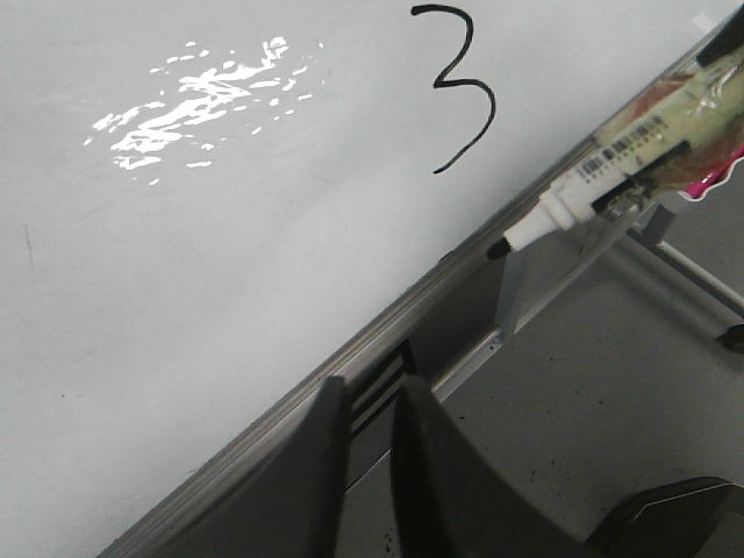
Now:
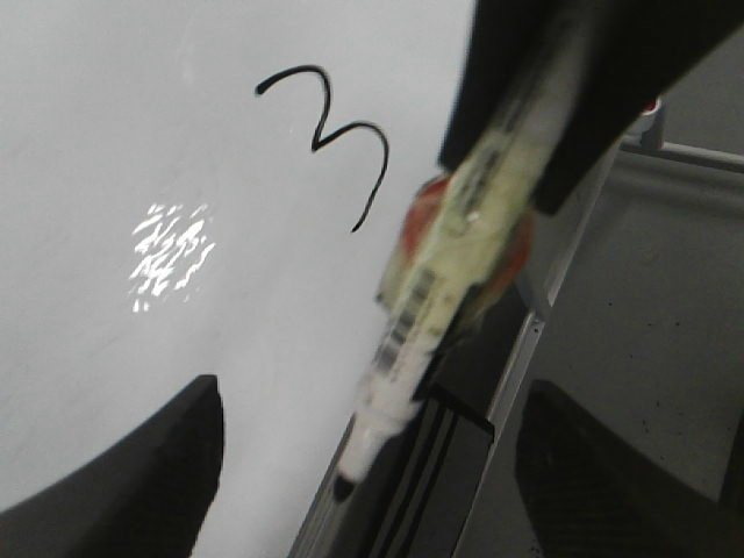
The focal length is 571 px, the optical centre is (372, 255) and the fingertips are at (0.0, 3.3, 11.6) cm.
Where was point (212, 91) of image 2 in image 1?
out of view
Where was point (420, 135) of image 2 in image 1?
[518, 122]
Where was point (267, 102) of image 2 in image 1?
[417, 26]
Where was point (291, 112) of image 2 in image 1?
[431, 44]
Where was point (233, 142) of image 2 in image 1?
[374, 45]
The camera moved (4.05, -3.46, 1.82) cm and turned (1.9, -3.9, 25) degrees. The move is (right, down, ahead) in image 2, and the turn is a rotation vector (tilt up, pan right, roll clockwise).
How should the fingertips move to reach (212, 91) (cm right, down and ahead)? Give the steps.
Match in image 1: out of view, so can't triangulate
Depth: about 24.9 cm
Right of the camera = (x - centre x) * depth / focal length = (212 - 372) * 24.9 / 571 = -7.0 cm
Down from the camera = (y - centre y) * depth / focal length = (91 - 255) * 24.9 / 571 = -7.2 cm
From the fingertips = (right, down, depth) - fingertips = (-7.0, -7.2, 24.9) - (0.0, 3.3, 11.6) = (-7.0, -10.5, 13.3) cm
Would closing now pinch that exact spot? no
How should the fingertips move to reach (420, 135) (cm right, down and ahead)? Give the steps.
Match in image 1: (518, 122)
Lens distortion: small
Corrected for the turn = (518, 122) rotated by (-1.9, 3.9, -25) degrees = (490, 81)
Disparity in x = 490 - 420 = 70 px
Pixels from centre = 490 - 372 = 118 px
Depth = (focal length * move right - pixels from centre * move ahead) / disparity = (571 * 4.05 - 118 * 1.82) / 70 = (2312.55 - 214.76) / 70 = 2097.79 / 70 = 30.0 cm
Right of the camera = (x - centre x) * depth / focal length = (420 - 372) * 30.0 / 571 = 2.5 cm
Down from the camera = (y - centre y) * depth / focal length = (135 - 255) * 30.0 / 571 = -6.3 cm
From the fingertips = (right, down, depth) - fingertips = (2.5, -6.3, 30.0) - (0.0, 3.3, 11.6) = (2.5, -9.6, 18.4) cm
Would closing now pinch that exact spot? no
